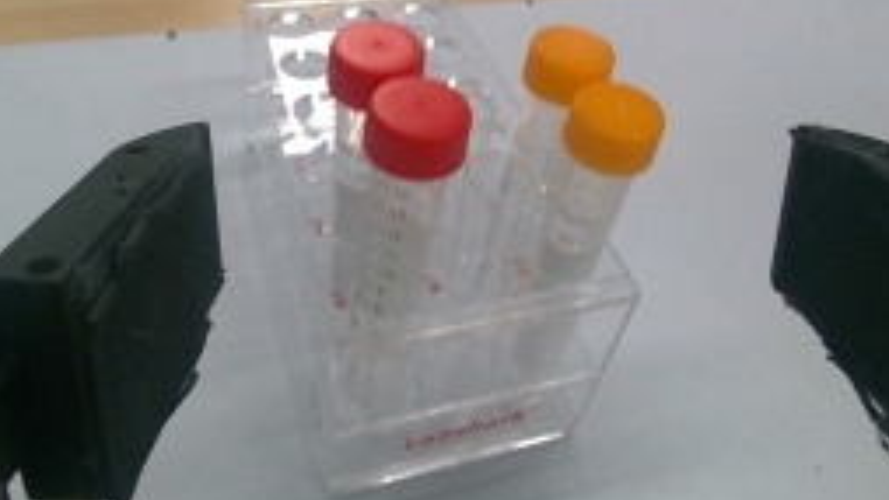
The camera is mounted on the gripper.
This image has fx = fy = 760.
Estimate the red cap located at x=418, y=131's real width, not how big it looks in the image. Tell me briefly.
That'd be about 1.9 centimetres.
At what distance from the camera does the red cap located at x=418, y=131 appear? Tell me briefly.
I'd say 14.5 centimetres.
